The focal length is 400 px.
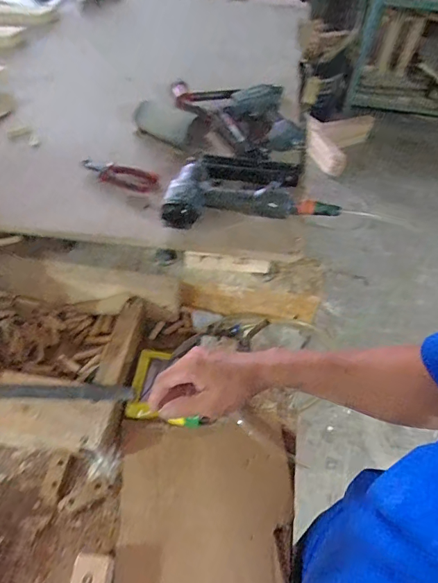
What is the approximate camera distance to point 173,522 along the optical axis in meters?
0.572

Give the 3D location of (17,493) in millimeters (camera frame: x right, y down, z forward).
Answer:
(-308, 309, 603)

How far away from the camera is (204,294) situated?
77.3 cm

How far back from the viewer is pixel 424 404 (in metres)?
0.426

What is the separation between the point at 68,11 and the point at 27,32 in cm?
20.9

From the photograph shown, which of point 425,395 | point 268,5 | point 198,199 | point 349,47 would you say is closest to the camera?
point 425,395

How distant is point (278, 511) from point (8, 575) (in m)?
0.383

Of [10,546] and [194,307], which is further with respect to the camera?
[194,307]

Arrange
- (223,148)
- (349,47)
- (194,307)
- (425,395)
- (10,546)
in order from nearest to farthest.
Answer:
(425,395)
(10,546)
(194,307)
(223,148)
(349,47)

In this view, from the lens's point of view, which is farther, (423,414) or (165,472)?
(165,472)

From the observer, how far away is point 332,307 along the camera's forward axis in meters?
1.833

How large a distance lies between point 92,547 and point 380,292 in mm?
1645

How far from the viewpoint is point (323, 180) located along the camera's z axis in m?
2.435

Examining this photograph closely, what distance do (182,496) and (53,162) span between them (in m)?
0.721

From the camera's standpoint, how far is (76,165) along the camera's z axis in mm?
841

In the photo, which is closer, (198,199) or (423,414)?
(423,414)

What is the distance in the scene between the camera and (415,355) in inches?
17.32

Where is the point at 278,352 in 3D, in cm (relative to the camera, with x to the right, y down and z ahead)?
(7.2, 7.4, 47.7)

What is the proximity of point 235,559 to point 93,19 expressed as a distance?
177.3 centimetres

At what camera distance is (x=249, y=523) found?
1.892 feet

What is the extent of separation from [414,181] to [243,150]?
2095 millimetres

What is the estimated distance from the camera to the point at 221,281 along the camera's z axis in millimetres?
756

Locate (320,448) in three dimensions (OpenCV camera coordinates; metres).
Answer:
(0.359, 0.555, 1.392)
